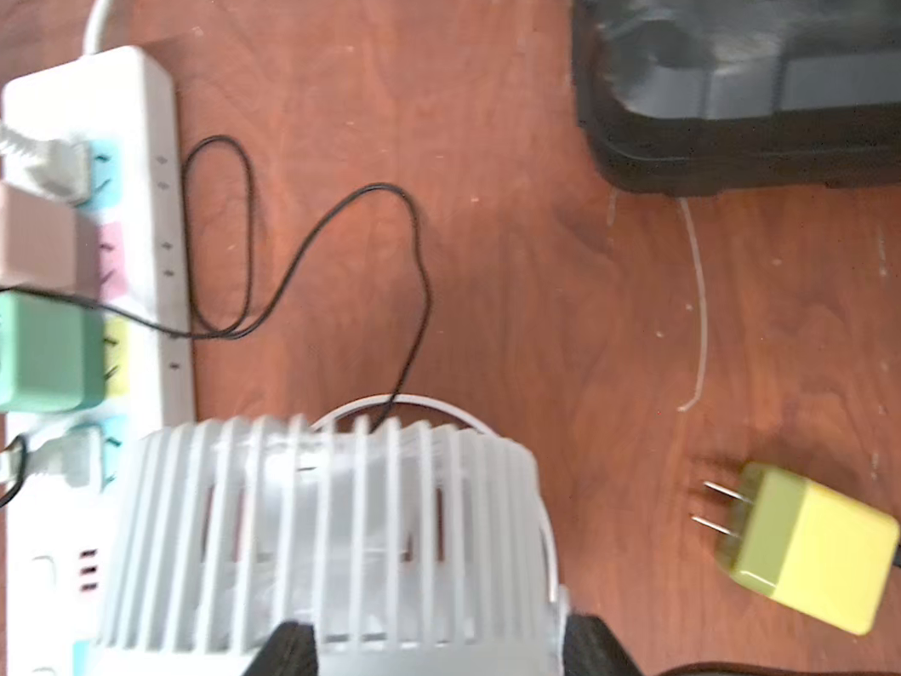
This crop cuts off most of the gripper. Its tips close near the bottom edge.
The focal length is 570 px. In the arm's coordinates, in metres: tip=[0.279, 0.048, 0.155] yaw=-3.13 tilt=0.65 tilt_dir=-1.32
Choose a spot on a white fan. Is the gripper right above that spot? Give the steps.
White fan: pixel (325, 535)
Spot straight below the gripper: (486, 597)
Gap right in the image ≈ -0.037 m
Gap up in the image ≈ 0.013 m
Image right, in the arm's axes = (cos(yaw), sin(yaw)) = (cos(-3.13), sin(-3.13)) = (-1.000, -0.012)
Image up, in the arm's axes = (-sin(yaw), cos(yaw)) = (0.012, -1.000)
Move = gap right × image right + gap up × image up = -0.037 × (-1.000, -0.012) + 0.013 × (0.012, -1.000) = (0.037, -0.013) m
Target = tip + move = (0.279, 0.048) + (0.037, -0.013) = (0.316, 0.035) m
Distance to move = √(0.037² + (-0.013)²) = 0.039 m
Lined up (within 0.02 m)? 0.039 ≥ 0.02, so no
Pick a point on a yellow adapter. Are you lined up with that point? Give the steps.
Yellow adapter: pixel (806, 547)
Spot straight below the gripper: (486, 597)
Gap right in the image ≈ 0.095 m
Gap up in the image ≈ 0.002 m
Image right, in the arm's axes = (cos(yaw), sin(yaw)) = (cos(-3.13), sin(-3.13)) = (-1.000, -0.012)
Image up, in the arm's axes = (-sin(yaw), cos(yaw)) = (0.012, -1.000)
Move = gap right × image right + gap up × image up = 0.095 × (-1.000, -0.012) + 0.002 × (0.012, -1.000) = (-0.095, -0.003) m
Target = tip + move = (0.279, 0.048) + (-0.095, -0.003) = (0.184, 0.045) m
Distance to move = √((-0.095)² + (-0.003)²) = 0.095 m
Lined up (within 0.02 m)? 0.095 ≥ 0.02, so no
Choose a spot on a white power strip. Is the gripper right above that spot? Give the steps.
White power strip: pixel (162, 181)
Spot straight below the gripper: (486, 597)
Gap right in the image ≈ -0.163 m
Gap up in the image ≈ 0.144 m
Image right, in the arm's axes = (cos(yaw), sin(yaw)) = (cos(-3.13), sin(-3.13)) = (-1.000, -0.012)
Image up, in the arm's axes = (-sin(yaw), cos(yaw)) = (0.012, -1.000)
Move = gap right × image right + gap up × image up = -0.163 × (-1.000, -0.012) + 0.144 × (0.012, -1.000) = (0.165, -0.142) m
Target = tip + move = (0.279, 0.048) + (0.165, -0.142) = (0.444, -0.094) m
Distance to move = √(0.165² + (-0.142)²) = 0.218 m
Lined up (within 0.02 m)? 0.218 ≥ 0.02, so no
